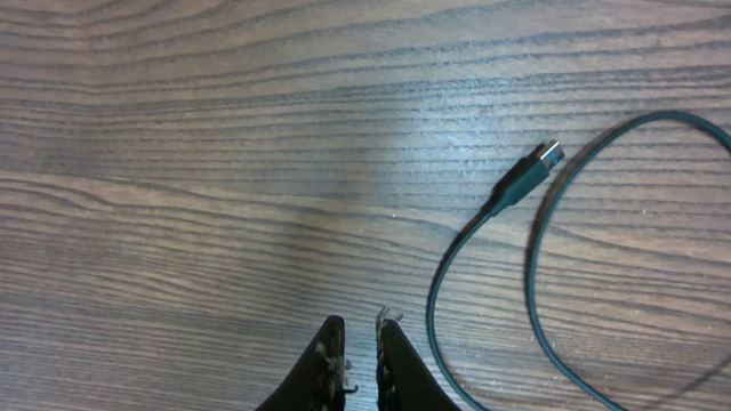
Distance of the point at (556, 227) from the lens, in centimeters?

20.3 centimeters

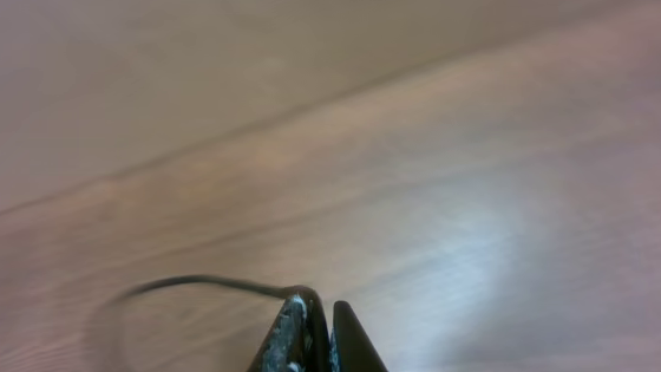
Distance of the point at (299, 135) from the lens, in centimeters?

58.5 centimeters

